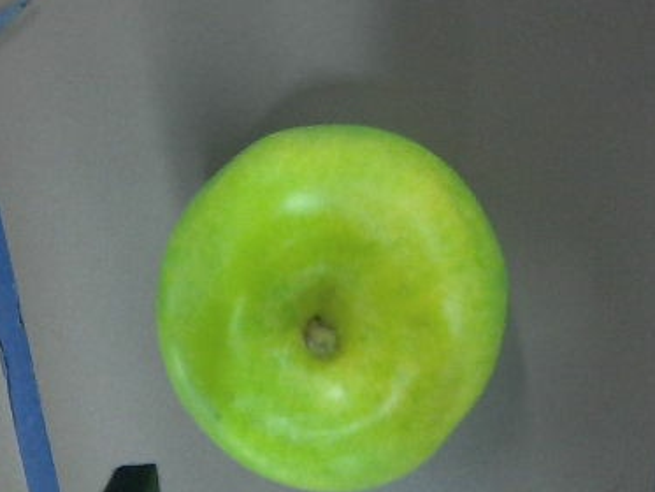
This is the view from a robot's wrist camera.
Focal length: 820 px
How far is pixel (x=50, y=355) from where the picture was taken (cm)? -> 25.1 cm, roughly.
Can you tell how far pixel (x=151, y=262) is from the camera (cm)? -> It's about 24.2 cm away.
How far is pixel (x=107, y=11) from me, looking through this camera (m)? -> Estimated at 0.222 m.
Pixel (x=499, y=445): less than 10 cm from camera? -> no
